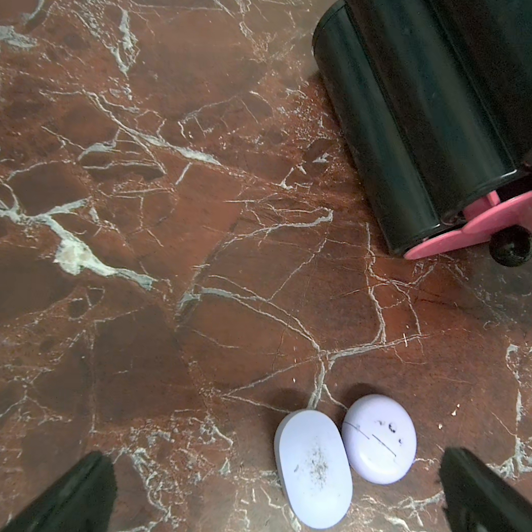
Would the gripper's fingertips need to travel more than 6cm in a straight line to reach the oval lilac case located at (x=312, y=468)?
Yes
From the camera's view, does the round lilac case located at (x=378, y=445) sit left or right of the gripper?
Right
